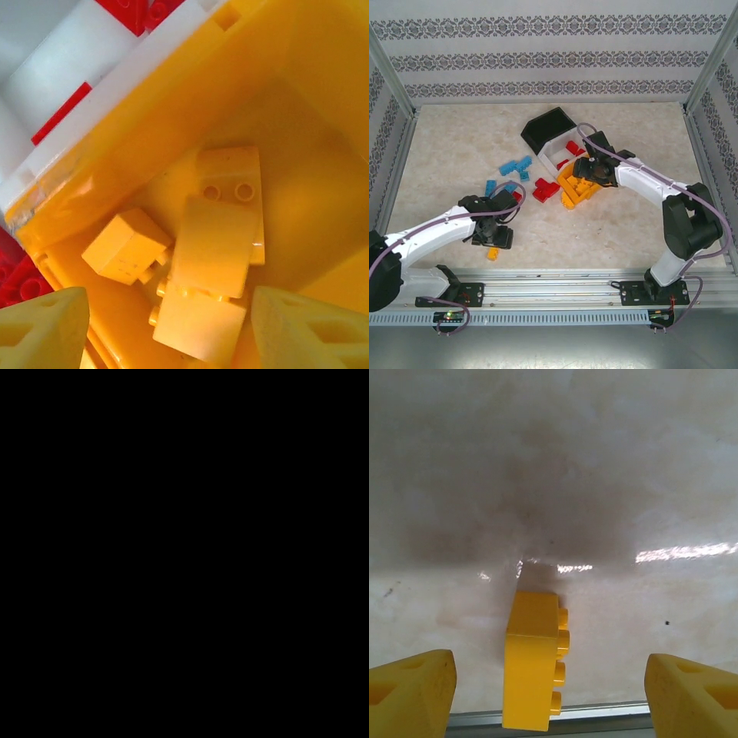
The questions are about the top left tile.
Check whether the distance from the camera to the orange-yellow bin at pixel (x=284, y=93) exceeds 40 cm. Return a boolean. False
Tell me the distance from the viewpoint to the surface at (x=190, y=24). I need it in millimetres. Roughly 99 mm.
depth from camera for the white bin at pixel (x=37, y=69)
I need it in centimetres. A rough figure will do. Roughly 20 cm.
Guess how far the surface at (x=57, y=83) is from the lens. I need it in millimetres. Roughly 195 mm.
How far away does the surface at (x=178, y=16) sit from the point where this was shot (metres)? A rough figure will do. Roughly 0.10 m.
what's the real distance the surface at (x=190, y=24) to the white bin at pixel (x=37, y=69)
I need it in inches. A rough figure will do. Roughly 6 in.
